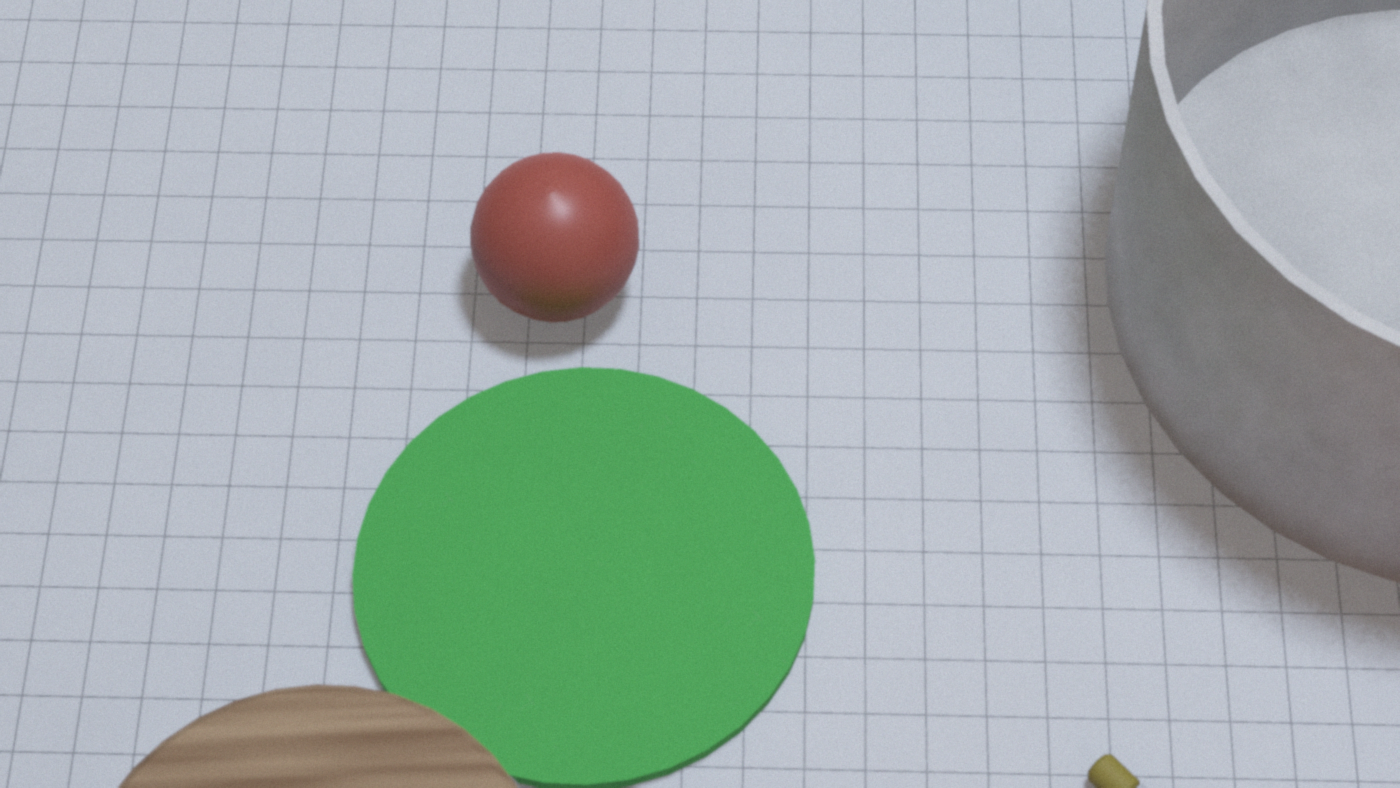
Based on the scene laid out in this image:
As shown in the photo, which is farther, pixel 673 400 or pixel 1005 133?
pixel 1005 133

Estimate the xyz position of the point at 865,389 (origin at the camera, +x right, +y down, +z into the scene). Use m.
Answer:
(0.039, -0.001, 0.633)

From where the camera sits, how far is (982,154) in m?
0.666

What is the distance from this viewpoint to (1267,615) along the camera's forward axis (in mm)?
604

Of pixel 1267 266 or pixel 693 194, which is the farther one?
pixel 693 194

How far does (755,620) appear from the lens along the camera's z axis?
60.0cm

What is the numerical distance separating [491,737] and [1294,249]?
0.226 metres

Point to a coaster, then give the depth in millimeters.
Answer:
(586, 575), 605 millimeters

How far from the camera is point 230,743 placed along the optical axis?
1.504 feet

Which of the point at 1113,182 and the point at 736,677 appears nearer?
the point at 736,677

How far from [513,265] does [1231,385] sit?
0.536 feet

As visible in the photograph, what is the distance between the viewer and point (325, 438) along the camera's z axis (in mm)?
628

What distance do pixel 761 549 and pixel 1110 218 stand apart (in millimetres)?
117

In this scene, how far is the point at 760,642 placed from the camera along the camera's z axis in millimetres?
597

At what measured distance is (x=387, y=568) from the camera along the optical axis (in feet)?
1.991

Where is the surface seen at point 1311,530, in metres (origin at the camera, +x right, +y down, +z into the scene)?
(0.137, 0.031, 0.604)

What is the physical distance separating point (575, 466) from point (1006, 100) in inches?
5.88

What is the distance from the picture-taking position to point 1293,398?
1.858ft
